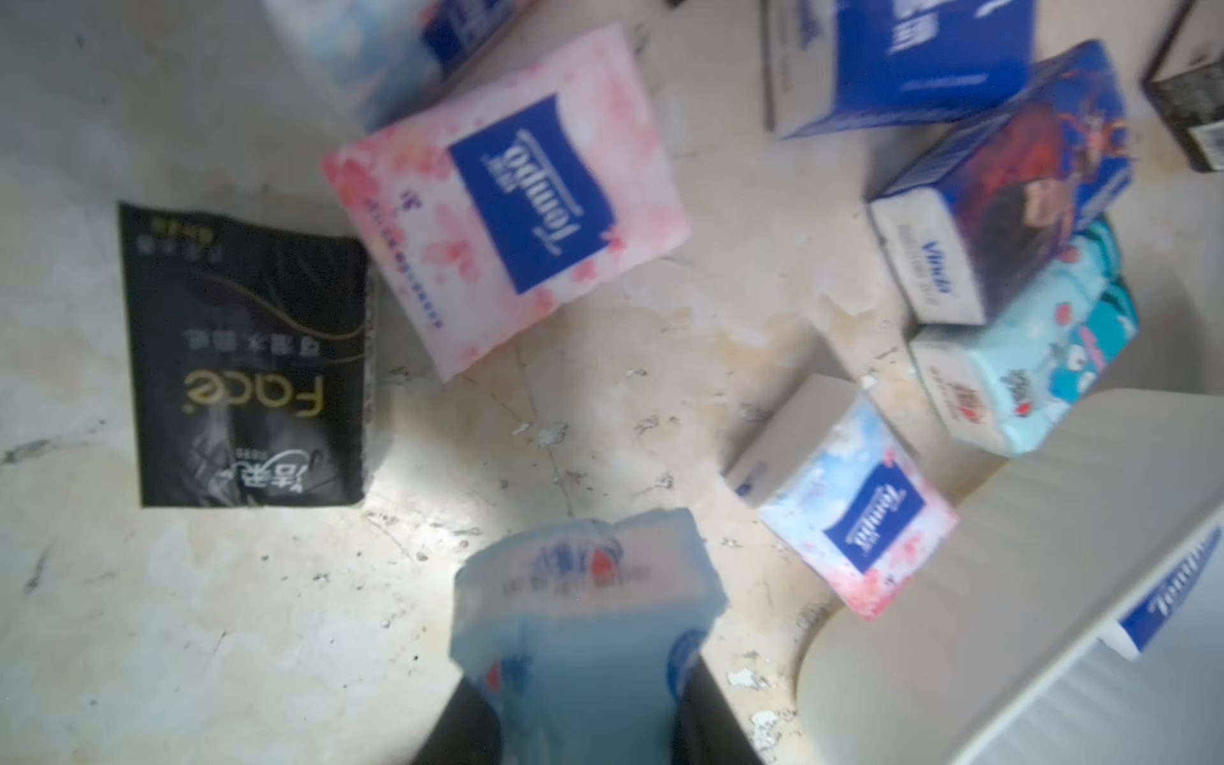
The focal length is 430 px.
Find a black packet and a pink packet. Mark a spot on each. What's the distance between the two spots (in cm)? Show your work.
Black packet: at (248, 301), depth ~ 9.2 cm
Pink packet: at (507, 197), depth ~ 9.5 cm
Gap in the image plane ~ 5.9 cm
Depth gap = 9.5 - 9.2 = 0.3 cm
Straight-line distance = sqrt(gap in the image plane**2 + depth gap**2) = sqrt(5.9**2 + 0.3**2) = 5.9 cm
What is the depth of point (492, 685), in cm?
6.7
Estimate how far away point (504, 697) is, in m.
0.067
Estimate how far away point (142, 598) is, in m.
0.119
